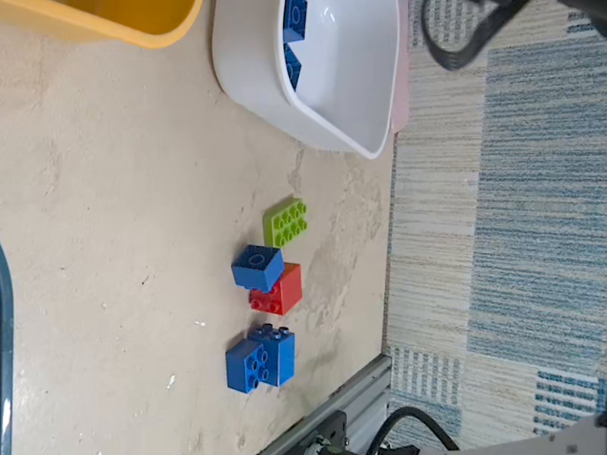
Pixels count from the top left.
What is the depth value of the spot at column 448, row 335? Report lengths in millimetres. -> 830 millimetres.
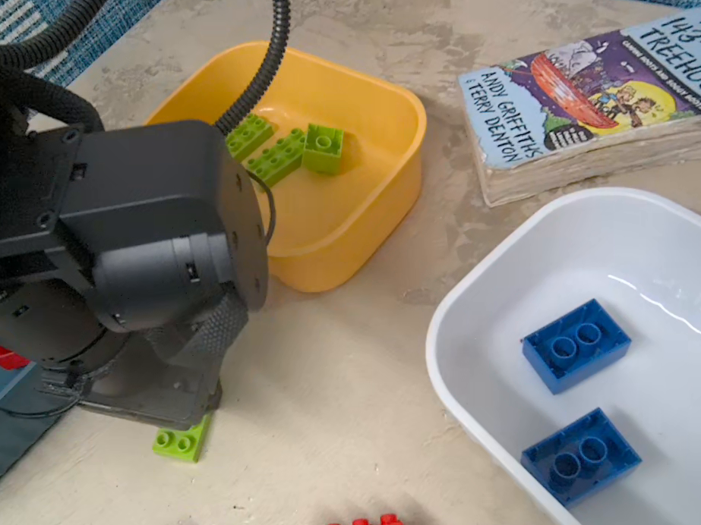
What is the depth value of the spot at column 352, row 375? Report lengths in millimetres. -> 360 millimetres.
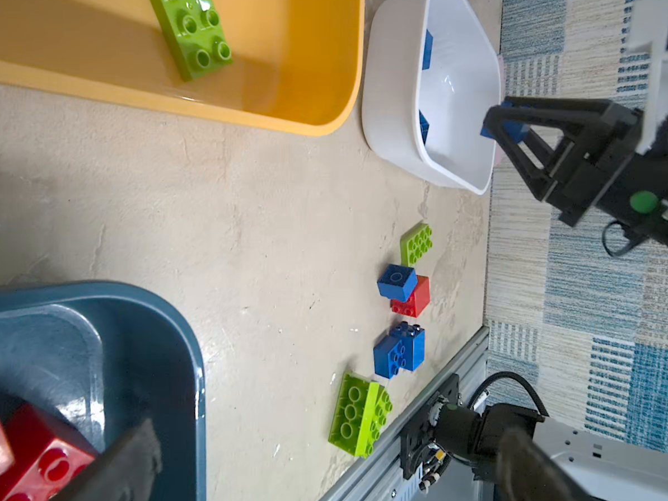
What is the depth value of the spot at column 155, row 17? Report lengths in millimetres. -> 191 millimetres.
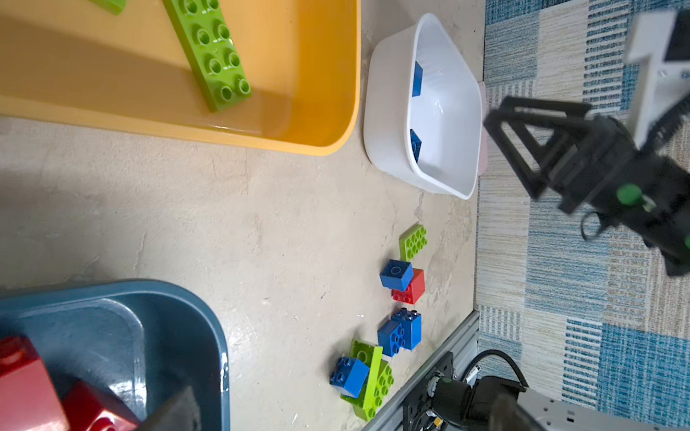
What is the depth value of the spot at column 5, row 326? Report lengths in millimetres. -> 148 millimetres.
